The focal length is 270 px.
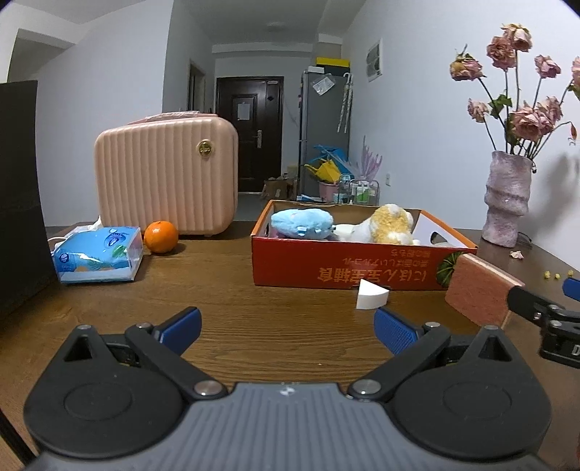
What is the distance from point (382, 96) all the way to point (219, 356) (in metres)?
2.213

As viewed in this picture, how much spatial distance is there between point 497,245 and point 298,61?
4691mm

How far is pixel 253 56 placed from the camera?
153.73 inches

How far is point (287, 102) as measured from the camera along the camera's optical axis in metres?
4.307

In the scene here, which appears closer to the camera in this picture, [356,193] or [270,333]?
[270,333]

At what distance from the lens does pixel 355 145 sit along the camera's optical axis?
2689 millimetres

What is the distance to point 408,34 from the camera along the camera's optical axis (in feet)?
4.125

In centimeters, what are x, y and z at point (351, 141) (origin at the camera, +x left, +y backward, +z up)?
(-70.3, -285.1, 114.2)

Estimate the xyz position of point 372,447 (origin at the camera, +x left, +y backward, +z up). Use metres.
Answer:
(-0.016, -0.039, -0.039)

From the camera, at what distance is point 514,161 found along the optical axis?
0.465 metres

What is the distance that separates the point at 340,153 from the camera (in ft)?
8.603

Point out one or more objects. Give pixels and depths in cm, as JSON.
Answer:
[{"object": "small white wedge sponge", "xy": [372, 295], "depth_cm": 31.2}, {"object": "blue plush toy", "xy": [303, 223], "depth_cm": 35.8}, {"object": "yellow-white plush toy", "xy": [390, 225], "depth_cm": 36.2}, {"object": "pink hard case", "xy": [167, 174], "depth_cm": 46.6}, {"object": "red cardboard box", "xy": [344, 268], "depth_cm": 34.6}, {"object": "blue tissue pack", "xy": [98, 259], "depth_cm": 31.8}]

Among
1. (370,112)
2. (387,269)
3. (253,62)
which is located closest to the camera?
(387,269)

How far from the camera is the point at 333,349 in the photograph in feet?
0.827

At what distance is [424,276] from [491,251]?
1.117 feet

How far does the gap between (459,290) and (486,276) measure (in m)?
0.048

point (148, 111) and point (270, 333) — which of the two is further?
point (148, 111)

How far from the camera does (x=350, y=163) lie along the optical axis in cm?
285.8
